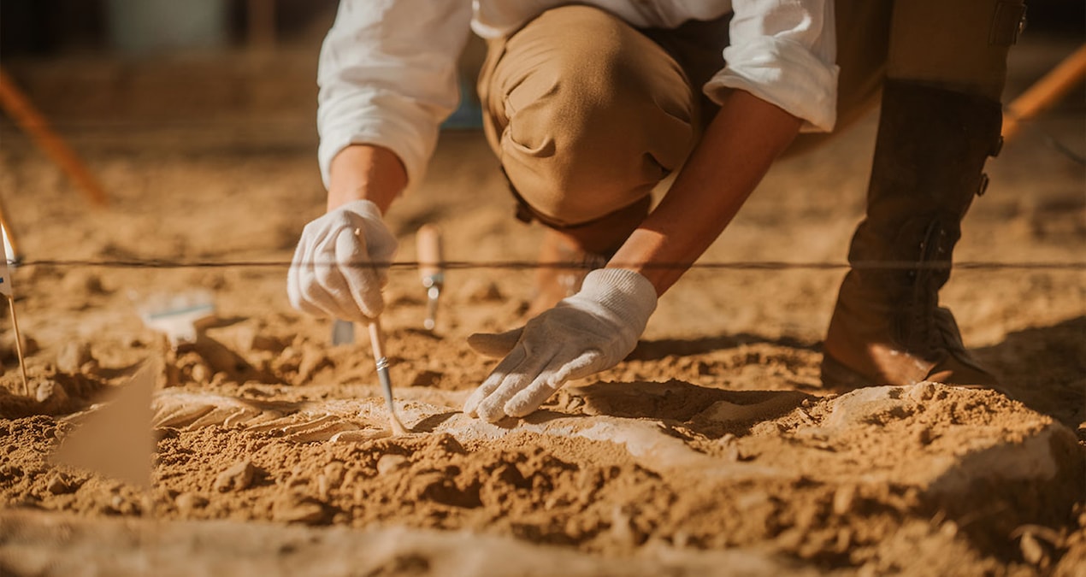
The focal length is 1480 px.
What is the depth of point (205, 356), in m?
1.682
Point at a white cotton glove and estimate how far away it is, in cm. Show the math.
Position in the image: (563, 343)
Edges: (463, 409), (651, 284)
Apparent span = √((651 - 463)² + (409 - 284)²) = 226 px
True span ≈ 21.4 cm
Depth = focal length × true span / apparent span = 1480 × 21.4 / 226 = 140.1 cm
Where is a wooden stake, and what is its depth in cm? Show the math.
Position in the image: (19, 345)
Edges: (10, 297), (27, 396)
Apparent span = √((27 - 10)² + (396 - 297)²) = 100 px
True span ≈ 9.9 cm
Depth = focal length × true span / apparent span = 1480 × 9.9 / 100 = 146.5 cm
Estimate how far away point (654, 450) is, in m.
1.294
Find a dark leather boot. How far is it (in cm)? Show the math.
Position in the image: (911, 244)
Edges: (883, 383), (941, 89)
Apparent span = √((941 - 883)² + (383 - 89)²) = 300 px
True span ≈ 31.7 cm
Depth = focal length × true span / apparent span = 1480 × 31.7 / 300 = 156.4 cm
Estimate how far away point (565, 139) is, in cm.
148.1
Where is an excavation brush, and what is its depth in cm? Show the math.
Position in the image: (385, 375)
Edges: (374, 319), (398, 433)
Apparent span = √((398 - 374)² + (433 - 319)²) = 116 px
True span ≈ 11.5 cm
Depth = focal length × true span / apparent span = 1480 × 11.5 / 116 = 146.7 cm
